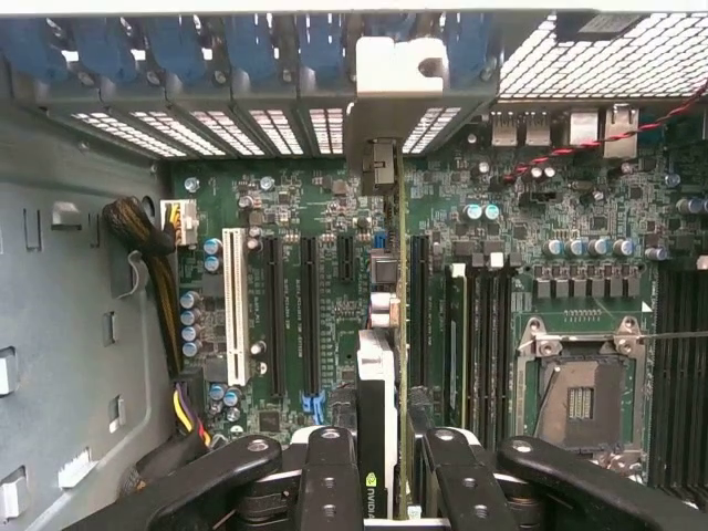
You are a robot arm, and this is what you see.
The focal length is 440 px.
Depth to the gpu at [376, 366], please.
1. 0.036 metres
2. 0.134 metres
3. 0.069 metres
2.
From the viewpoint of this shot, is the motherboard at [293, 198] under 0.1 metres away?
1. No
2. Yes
1.
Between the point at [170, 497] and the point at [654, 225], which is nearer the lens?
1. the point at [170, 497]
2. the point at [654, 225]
1.
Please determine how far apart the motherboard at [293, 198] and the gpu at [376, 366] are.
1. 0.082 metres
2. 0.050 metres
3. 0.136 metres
3.
